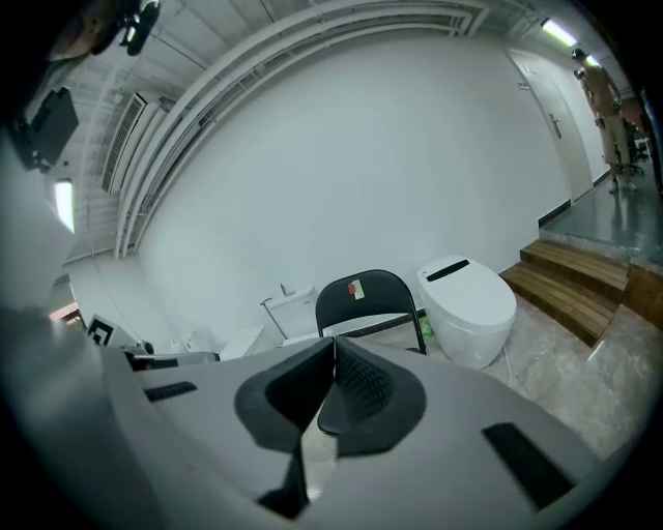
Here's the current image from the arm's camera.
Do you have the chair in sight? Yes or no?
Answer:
yes
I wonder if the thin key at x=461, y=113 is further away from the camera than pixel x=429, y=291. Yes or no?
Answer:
can't see any thin key
